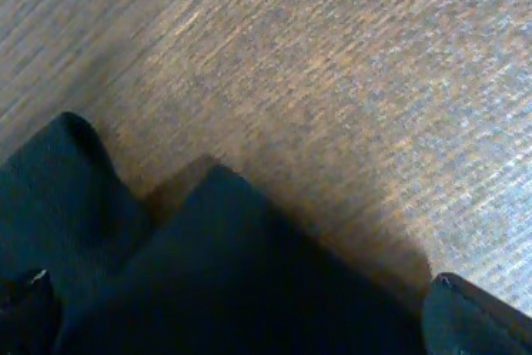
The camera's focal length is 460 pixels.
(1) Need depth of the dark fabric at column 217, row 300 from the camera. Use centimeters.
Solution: 10 cm
